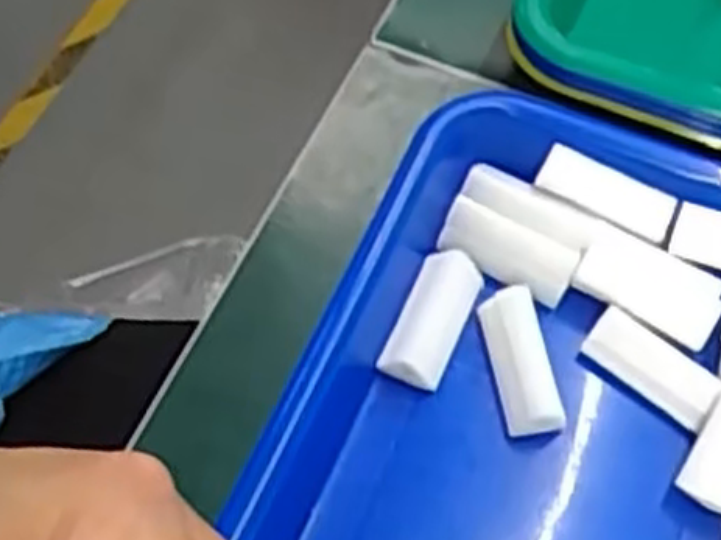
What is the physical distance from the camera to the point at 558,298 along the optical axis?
380 mm

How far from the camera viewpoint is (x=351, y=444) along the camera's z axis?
361 mm

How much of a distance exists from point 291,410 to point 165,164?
84.2cm

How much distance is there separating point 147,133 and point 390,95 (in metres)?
0.351

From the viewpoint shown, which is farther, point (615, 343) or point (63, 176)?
point (63, 176)

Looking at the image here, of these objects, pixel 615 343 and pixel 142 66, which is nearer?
pixel 615 343

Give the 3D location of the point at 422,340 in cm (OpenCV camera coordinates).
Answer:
(2.0, 2.2, 36.3)

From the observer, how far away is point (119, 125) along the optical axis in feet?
4.015

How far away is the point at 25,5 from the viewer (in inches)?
76.51

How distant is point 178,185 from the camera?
1.147 m

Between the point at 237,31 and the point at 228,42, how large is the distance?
0.054 ft

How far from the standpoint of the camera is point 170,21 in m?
1.291

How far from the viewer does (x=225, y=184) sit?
44.55 inches

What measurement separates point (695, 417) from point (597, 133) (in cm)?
10.1

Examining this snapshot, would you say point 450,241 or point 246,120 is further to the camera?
point 246,120

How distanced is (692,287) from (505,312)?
0.062 m

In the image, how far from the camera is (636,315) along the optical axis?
37.3 cm

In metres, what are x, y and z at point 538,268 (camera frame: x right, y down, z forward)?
(0.059, -0.001, 0.377)

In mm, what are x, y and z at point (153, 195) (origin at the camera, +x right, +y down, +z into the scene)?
(-214, -77, 1149)

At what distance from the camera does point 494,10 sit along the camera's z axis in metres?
0.444

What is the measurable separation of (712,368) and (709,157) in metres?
0.074
